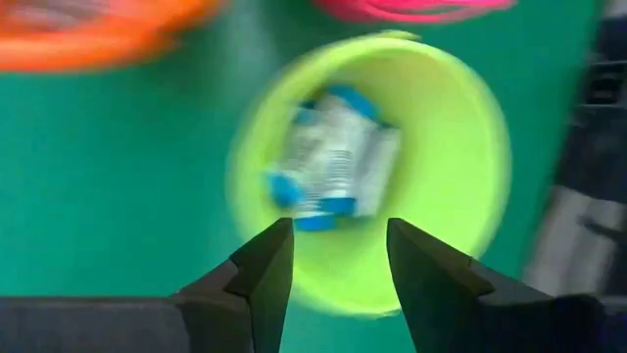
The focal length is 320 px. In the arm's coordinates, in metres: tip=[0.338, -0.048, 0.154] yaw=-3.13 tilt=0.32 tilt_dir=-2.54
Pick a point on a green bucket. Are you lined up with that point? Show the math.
Green bucket: at (434, 99)
Where the gripper would land: (284, 178)
Error right in the picture ≈ 0.083 m
Error up in the picture ≈ 0.052 m
Picture right, in the arm's axes = (cos(yaw), sin(yaw)) = (cos(-3.13), sin(-3.13)) = (-1.000, -0.012)
Picture up, in the arm's axes = (-sin(yaw), cos(yaw)) = (0.012, -1.000)
Move = error right * picture right + error up * picture up = 0.083 * (-1.000, -0.012) + 0.052 * (0.012, -1.000) = (-0.082, -0.053) m
Target = tip + move = (0.338, -0.048) + (-0.082, -0.053) = (0.256, -0.101) m
Distance to move = sqrt((-0.082)^2 + (-0.053)^2) = 0.098 m
Lined up (within 0.02 m)? 0.098 >= 0.02, so no
